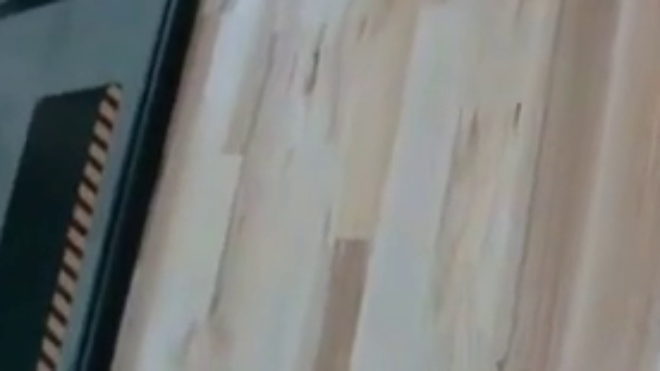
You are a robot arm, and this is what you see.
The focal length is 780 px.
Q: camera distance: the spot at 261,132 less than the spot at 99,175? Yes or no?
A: yes
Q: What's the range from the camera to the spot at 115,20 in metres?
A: 2.627 m
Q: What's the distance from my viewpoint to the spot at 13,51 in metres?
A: 3.082 m
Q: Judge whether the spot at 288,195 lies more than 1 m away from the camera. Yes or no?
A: no
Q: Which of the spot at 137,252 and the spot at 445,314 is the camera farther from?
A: the spot at 137,252
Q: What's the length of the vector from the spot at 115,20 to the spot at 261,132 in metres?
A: 2.222 m
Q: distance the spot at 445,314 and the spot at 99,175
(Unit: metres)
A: 2.126 m
